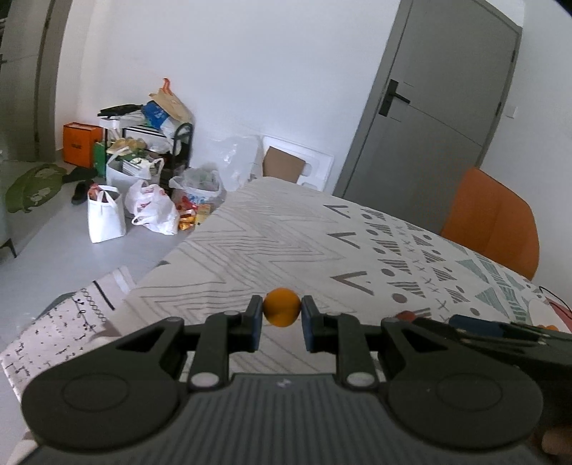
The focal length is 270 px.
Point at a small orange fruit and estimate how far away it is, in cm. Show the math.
Position in the image: (281, 307)
Edges: (282, 288), (282, 327)
Span in pixels = 327 - 288 = 39 px
Real span ≈ 2.2 cm
Distance from the camera = focal length * real span / span in pixels = 270 * 2.2 / 39 = 15.2 cm
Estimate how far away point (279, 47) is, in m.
1.272
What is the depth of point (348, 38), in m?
1.181
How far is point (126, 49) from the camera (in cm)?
131.4
